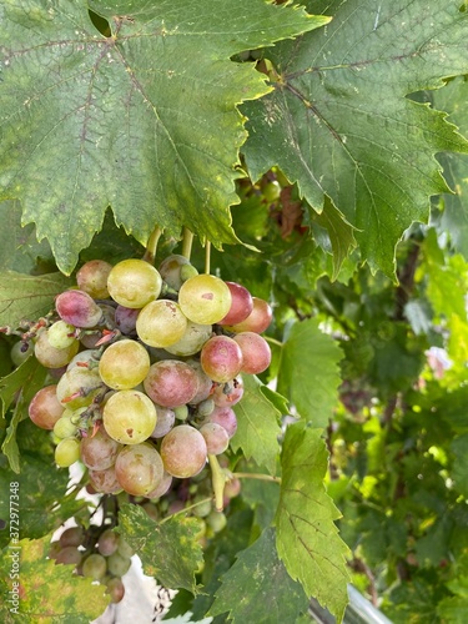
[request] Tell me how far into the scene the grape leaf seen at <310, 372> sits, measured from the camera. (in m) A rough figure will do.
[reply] approx. 0.66 metres
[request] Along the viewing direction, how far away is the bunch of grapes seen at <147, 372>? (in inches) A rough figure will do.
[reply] approx. 17 inches
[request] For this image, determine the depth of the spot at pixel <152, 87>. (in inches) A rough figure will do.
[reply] approx. 16 inches
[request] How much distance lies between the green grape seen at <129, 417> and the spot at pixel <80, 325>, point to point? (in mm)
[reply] approx. 45 millimetres
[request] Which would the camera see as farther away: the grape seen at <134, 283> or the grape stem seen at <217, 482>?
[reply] the grape stem
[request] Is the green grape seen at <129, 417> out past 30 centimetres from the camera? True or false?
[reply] true
